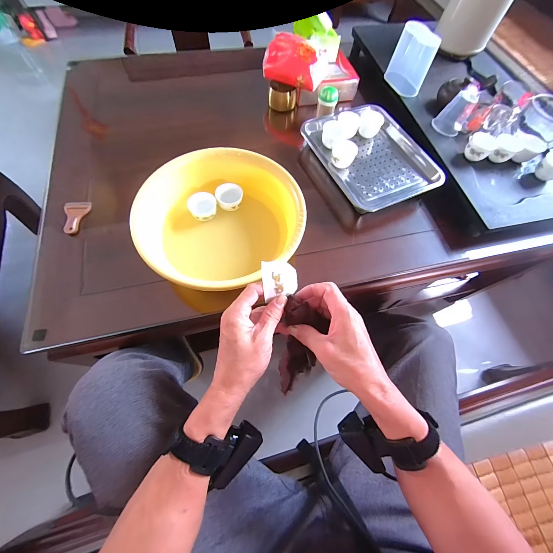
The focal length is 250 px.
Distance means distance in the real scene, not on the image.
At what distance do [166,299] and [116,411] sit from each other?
0.37 m

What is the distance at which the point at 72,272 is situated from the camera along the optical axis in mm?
491

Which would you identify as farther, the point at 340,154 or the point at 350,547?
the point at 340,154

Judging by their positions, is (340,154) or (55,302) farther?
(340,154)

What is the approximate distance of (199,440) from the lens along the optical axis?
267 millimetres

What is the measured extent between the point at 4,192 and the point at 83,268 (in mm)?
771

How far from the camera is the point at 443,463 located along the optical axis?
10.52 inches

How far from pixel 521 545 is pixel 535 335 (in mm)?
1258

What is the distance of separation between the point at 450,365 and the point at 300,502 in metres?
0.35

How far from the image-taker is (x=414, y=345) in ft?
1.64

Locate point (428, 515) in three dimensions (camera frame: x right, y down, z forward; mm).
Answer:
(167, 263, 279)

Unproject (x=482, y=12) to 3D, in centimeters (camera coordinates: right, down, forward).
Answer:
(57.7, -74.0, 71.2)

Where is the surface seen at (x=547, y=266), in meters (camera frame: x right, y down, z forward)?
(1.102, -0.040, 1.030)

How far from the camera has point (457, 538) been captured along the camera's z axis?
0.851 feet

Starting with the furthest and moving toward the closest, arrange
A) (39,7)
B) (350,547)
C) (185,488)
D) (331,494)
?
(39,7) → (331,494) → (350,547) → (185,488)

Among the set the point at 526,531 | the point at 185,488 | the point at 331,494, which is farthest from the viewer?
the point at 526,531

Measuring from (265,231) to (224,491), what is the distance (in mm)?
429

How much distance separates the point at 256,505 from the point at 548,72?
189.0 cm

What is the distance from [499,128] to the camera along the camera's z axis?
61.4cm

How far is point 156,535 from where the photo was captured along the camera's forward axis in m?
0.24

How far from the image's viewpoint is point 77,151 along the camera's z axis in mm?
613

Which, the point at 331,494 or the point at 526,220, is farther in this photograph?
the point at 526,220

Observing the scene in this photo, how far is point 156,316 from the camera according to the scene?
623mm
